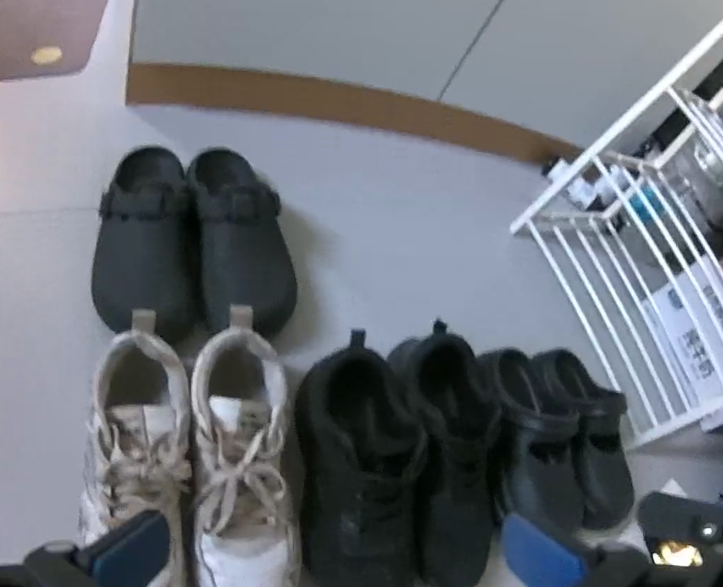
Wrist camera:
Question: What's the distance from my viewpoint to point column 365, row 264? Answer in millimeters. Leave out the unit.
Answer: 723

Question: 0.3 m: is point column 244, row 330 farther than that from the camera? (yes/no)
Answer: yes

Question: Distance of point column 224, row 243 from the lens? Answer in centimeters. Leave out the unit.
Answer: 56.9

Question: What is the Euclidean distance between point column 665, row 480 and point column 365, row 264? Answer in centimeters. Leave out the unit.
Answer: 62.2

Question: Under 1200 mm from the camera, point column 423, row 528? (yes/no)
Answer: yes

